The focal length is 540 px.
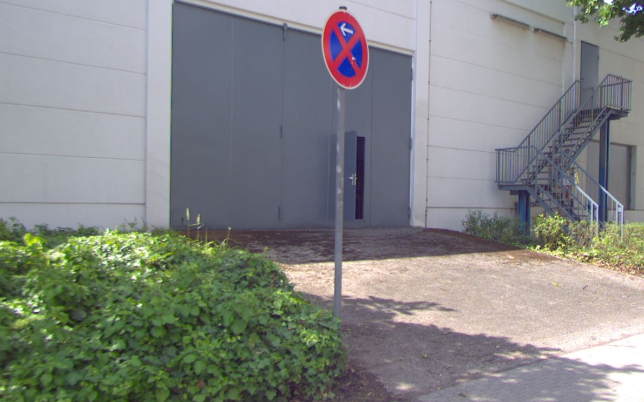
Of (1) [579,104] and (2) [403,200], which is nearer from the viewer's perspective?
(2) [403,200]

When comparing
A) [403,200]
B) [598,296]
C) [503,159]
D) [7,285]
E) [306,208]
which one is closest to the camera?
[7,285]

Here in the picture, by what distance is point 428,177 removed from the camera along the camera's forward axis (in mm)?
13455

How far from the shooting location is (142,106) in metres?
9.99

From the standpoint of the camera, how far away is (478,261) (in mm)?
8699

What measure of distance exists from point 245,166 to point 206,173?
2.76ft

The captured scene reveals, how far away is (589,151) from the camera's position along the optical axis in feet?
55.2

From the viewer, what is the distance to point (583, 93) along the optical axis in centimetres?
1633

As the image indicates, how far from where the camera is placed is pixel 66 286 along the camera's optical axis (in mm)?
3585

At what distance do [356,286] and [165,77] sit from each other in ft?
18.7

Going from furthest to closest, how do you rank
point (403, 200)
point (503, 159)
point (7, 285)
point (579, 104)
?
point (579, 104) > point (503, 159) > point (403, 200) > point (7, 285)

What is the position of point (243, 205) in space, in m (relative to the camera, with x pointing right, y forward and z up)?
(-1.56, 11.00, -0.09)

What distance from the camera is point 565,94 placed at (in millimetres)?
16242

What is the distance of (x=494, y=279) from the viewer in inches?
296

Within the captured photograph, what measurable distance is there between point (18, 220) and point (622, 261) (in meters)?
10.2

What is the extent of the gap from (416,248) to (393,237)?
3.32 ft

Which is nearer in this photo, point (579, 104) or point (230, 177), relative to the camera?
point (230, 177)

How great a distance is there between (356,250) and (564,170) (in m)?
7.98

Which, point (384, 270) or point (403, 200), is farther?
point (403, 200)

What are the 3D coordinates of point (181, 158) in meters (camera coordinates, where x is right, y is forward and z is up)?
(-2.60, 10.39, 0.78)

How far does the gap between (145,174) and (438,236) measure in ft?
18.9

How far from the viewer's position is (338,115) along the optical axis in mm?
12100

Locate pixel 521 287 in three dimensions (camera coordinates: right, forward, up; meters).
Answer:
(2.75, 7.14, -1.15)
